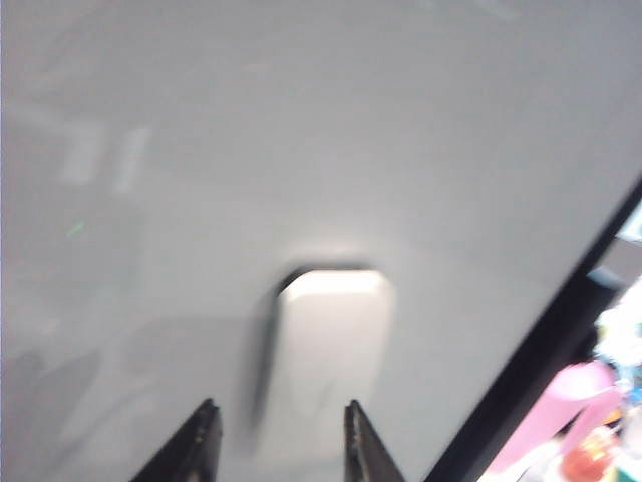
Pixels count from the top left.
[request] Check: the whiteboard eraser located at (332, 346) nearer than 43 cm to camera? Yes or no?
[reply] Yes.
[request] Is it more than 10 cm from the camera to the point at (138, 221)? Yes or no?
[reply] Yes.
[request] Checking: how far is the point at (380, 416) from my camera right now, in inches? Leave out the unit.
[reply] 12.6
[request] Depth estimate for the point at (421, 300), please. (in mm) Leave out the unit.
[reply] 281
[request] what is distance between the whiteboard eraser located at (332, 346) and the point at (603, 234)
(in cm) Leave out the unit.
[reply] 20.9
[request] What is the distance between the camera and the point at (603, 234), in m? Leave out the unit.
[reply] 0.322
